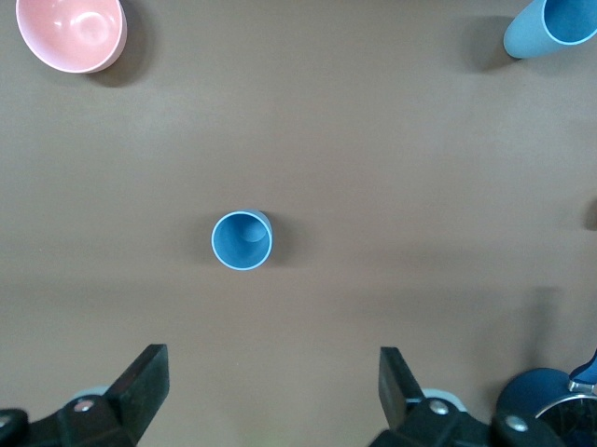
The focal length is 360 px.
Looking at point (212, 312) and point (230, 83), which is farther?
point (212, 312)

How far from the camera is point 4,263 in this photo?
0.579 metres

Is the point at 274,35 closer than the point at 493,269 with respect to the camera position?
Yes

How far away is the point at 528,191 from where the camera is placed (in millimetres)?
565

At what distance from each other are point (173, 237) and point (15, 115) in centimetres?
29.6

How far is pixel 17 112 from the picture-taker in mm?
538

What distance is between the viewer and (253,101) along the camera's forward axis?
1.766 ft

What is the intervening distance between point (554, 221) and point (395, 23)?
39.7 cm

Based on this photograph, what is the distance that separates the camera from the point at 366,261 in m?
0.584

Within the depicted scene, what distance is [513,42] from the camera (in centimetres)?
50.4

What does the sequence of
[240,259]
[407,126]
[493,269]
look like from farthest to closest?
[493,269], [407,126], [240,259]

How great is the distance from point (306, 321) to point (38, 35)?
1.856ft

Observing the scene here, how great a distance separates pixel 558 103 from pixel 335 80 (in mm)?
341

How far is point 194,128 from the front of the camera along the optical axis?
54.5cm

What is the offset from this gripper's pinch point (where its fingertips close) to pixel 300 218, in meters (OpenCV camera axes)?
(0.011, -0.070, 0.407)

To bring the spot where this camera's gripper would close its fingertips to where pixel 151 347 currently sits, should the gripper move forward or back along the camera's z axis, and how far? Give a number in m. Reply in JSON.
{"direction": "back", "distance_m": 0.021}

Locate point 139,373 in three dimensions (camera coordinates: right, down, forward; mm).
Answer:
(-56, 52, 125)

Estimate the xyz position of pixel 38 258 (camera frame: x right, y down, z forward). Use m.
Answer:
(-0.424, 0.054, 0.579)

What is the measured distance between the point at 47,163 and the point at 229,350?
0.415 m

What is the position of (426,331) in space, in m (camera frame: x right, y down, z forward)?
(0.212, 0.179, 0.607)

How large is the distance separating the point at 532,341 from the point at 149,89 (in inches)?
29.27

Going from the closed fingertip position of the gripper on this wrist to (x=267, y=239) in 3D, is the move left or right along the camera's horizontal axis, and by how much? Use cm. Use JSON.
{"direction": "left", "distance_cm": 4.0}

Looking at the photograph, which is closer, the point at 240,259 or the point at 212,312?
the point at 240,259

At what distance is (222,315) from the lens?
59.9 centimetres

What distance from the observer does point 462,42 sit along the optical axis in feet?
1.725

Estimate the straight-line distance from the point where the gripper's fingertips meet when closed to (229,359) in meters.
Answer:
0.494

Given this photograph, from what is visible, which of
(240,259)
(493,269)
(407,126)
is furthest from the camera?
(493,269)
